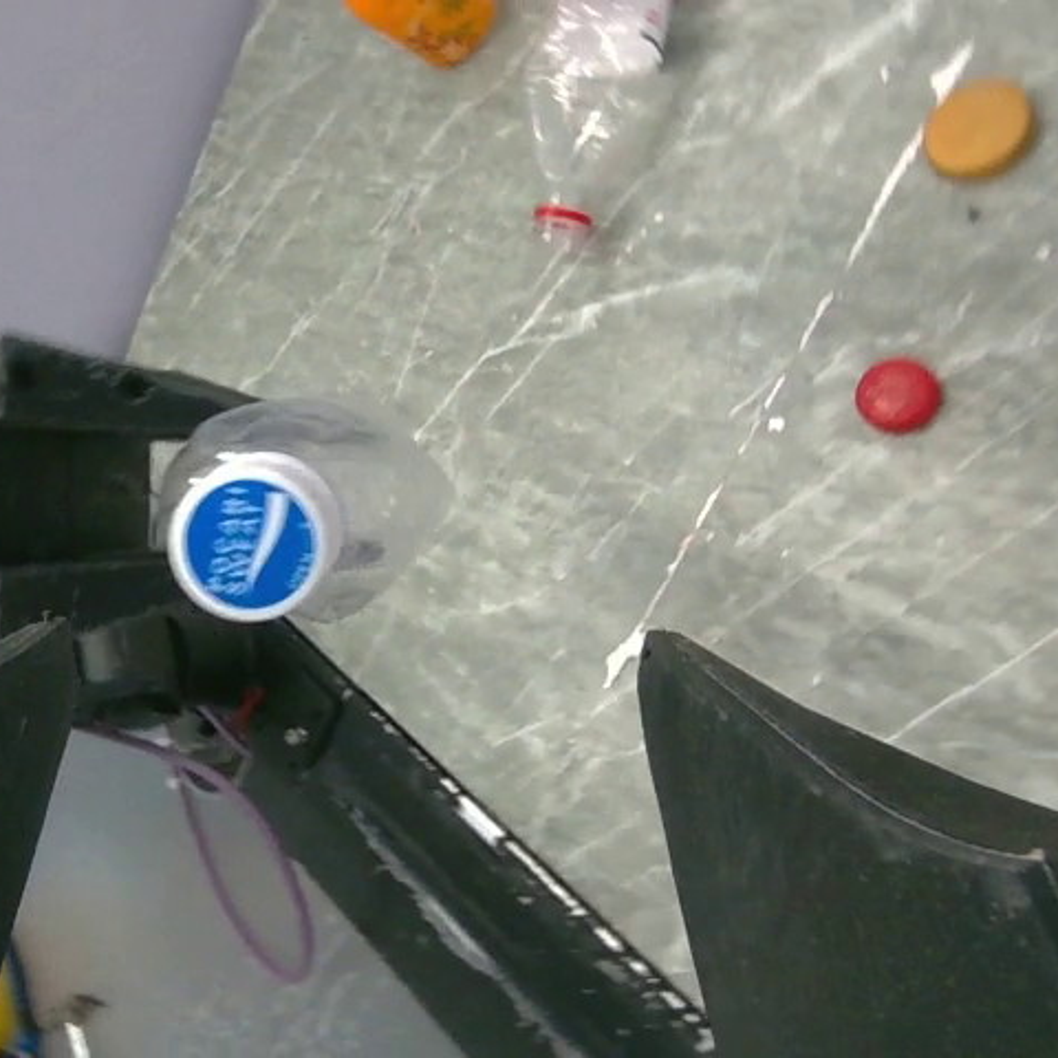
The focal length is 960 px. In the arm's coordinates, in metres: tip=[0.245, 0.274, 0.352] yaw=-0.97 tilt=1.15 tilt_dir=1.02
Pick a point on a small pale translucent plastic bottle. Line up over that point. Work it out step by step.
Small pale translucent plastic bottle: at (305, 490)
Where the gripper would land: (928, 640)
Gap right in the image ≈ -0.023 m
Gap up in the image ≈ 0.028 m
Image right, in the arm's axes = (cos(yaw), sin(yaw)) = (cos(-0.97), sin(-0.97)) = (0.565, -0.825)
Image up, in the arm's axes = (-sin(yaw), cos(yaw)) = (0.825, 0.565)
Move = gap right × image right + gap up × image up = -0.023 × (0.565, -0.825) + 0.028 × (0.825, 0.565) = (0.010, 0.035) m
Goal = tip + move = (0.245, 0.274) + (0.010, 0.035) = (0.255, 0.309) m
Length of the move = √(0.010² + 0.035²) = 0.036 m
Lined up to begin with (within 0.02 m)? 0.036 ≥ 0.02, so no
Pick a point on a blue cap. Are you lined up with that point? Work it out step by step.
Blue cap: at (252, 541)
Where the gripper would land: (928, 640)
Gap right in the image ≈ -0.031 m
Gap up in the image ≈ 0.019 m
Image right, in the arm's axes = (cos(yaw), sin(yaw)) = (cos(-0.97), sin(-0.97)) = (0.565, -0.825)
Image up, in the arm's axes = (-sin(yaw), cos(yaw)) = (0.825, 0.565)
Move = gap right × image right + gap up × image up = -0.031 × (0.565, -0.825) + 0.019 × (0.825, 0.565) = (-0.002, 0.036) m
Goal = tip + move = (0.245, 0.274) + (-0.002, 0.036) = (0.243, 0.310) m
Length of the move = √((-0.002)² + 0.036²) = 0.036 m
Lined up (within 0.02 m)? 0.036 ≥ 0.02, so no
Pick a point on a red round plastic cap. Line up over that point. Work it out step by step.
Red round plastic cap: at (900, 391)
Where the gripper would land: (928, 640)
Gap right in the image ≈ -0.001 m
Gap up in the image ≈ 0.105 m
Image right, in the arm's axes = (cos(yaw), sin(yaw)) = (cos(-0.97), sin(-0.97)) = (0.565, -0.825)
Image up, in the arm's axes = (-sin(yaw), cos(yaw)) = (0.825, 0.565)
Move = gap right × image right + gap up × image up = -0.001 × (0.565, -0.825) + 0.105 × (0.825, 0.565) = (0.086, 0.060) m
Goal = tip + move = (0.245, 0.274) + (0.086, 0.060) = (0.331, 0.334) m
Length of the move = √(0.086² + 0.060²) = 0.105 m
Lined up to begin with (within 0.02 m)? 0.105 ≥ 0.02, so no
